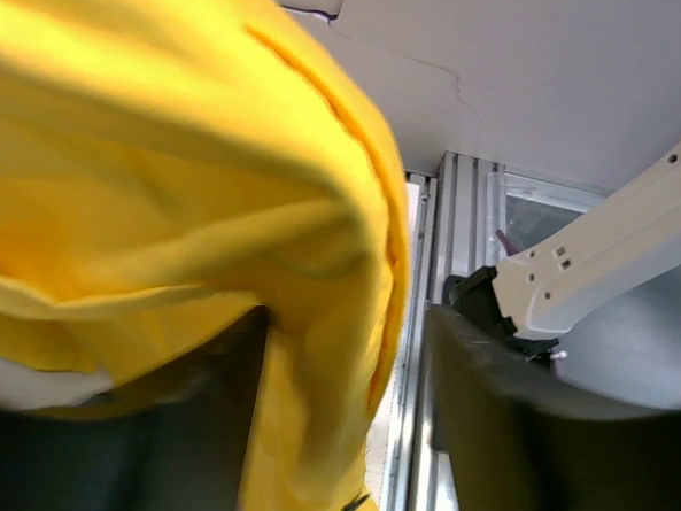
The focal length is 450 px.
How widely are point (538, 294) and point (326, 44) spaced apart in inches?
15.96

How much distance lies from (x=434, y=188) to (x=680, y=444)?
612 millimetres

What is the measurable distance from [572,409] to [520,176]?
2.094ft

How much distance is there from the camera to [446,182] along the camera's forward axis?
619 millimetres

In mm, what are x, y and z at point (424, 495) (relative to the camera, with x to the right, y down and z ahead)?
(78, 225, 408)

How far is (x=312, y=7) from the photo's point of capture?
52.2 centimetres

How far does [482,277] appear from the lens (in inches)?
14.86

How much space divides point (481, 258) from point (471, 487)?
0.482 meters

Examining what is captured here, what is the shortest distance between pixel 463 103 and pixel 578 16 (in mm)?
156

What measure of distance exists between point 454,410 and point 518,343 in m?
0.256

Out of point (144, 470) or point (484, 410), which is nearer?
point (144, 470)

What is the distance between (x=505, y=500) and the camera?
0.076 m

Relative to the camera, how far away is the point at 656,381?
0.495m

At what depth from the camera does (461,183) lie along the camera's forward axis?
619 mm

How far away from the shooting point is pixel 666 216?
0.242 metres

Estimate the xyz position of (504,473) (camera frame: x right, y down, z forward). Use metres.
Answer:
(0.029, 0.038, 0.076)

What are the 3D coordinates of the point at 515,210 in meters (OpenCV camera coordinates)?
(0.240, -0.062, 0.608)

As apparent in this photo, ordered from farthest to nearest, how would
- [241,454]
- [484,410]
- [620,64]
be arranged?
[620,64]
[241,454]
[484,410]

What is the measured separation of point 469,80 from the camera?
55.2 cm

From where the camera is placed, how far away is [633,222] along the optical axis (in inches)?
10.25

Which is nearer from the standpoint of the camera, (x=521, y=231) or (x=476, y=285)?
(x=476, y=285)

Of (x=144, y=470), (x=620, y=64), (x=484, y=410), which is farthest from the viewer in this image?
(x=620, y=64)

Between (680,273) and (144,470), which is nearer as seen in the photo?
(144,470)
